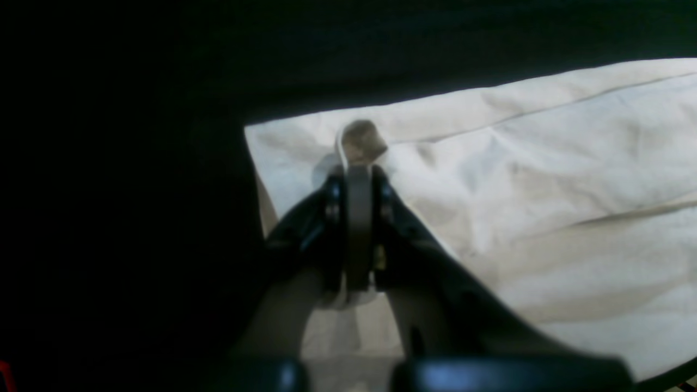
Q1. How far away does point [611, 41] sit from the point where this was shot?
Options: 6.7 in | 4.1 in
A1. 6.7 in

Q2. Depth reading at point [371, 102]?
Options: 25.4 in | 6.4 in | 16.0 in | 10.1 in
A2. 6.4 in

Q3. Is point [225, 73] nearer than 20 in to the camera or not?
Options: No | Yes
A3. Yes

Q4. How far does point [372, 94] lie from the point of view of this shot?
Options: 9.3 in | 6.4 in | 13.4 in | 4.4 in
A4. 6.4 in

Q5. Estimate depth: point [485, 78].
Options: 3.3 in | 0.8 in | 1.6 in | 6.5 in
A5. 6.5 in

